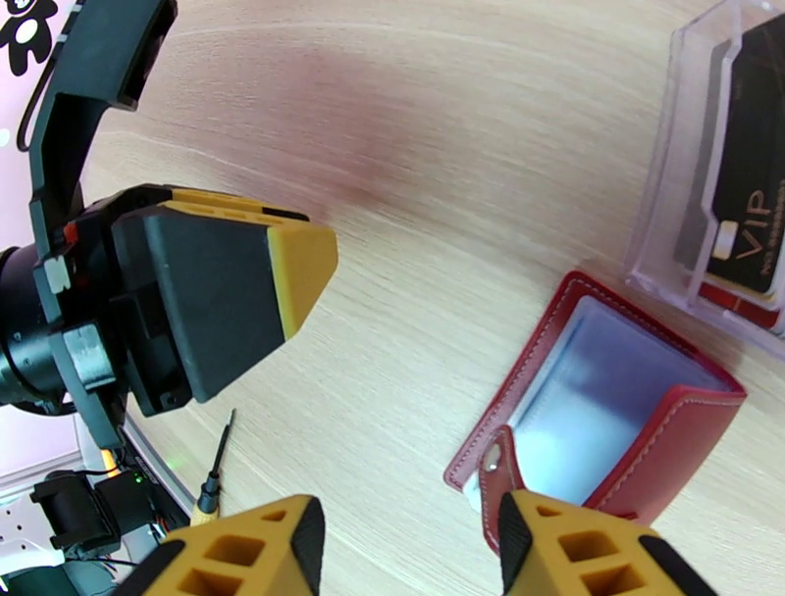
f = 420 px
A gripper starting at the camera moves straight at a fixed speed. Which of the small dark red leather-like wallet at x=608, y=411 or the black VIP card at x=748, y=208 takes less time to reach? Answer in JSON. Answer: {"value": "the black VIP card"}
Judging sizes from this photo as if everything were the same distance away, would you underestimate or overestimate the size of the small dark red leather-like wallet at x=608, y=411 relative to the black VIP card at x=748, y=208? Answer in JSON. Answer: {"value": "underestimate"}
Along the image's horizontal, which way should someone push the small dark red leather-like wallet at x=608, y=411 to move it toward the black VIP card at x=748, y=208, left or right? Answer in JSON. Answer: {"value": "right"}
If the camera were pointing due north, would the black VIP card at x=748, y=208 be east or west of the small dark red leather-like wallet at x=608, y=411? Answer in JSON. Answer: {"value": "east"}
